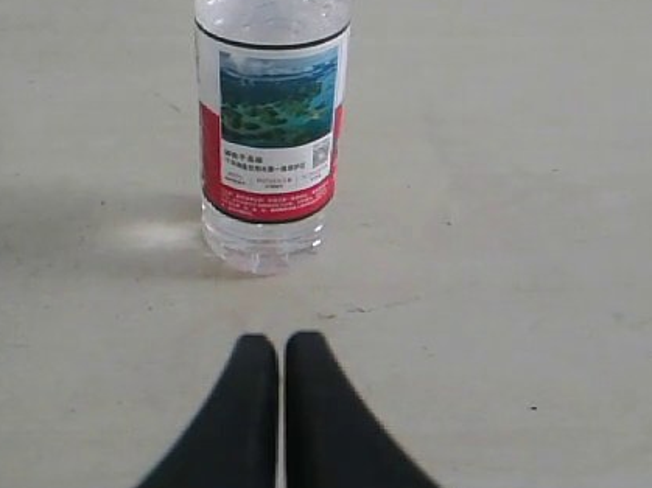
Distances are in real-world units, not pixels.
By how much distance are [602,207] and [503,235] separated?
2.50 inches

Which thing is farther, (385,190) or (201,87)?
(385,190)

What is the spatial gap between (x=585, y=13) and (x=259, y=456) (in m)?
0.601

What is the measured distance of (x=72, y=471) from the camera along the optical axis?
0.290 meters

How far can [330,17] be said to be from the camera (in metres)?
0.302

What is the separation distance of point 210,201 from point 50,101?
184 mm

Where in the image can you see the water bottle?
(269, 137)

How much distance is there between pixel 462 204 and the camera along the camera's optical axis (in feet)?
1.376

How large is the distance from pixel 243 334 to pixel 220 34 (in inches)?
5.13

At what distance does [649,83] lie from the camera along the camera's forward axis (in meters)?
0.527

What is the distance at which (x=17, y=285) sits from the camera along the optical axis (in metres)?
0.357

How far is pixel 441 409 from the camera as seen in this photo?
320 millimetres

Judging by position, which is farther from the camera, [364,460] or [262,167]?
[262,167]

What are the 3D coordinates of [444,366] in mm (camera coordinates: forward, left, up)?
(336, -50, -52)

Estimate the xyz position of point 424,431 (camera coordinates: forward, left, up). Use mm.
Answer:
(312, -38, -73)

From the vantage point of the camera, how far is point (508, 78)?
0.524 metres

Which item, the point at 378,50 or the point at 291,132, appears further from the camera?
the point at 378,50

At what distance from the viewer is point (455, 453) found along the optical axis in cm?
30.6
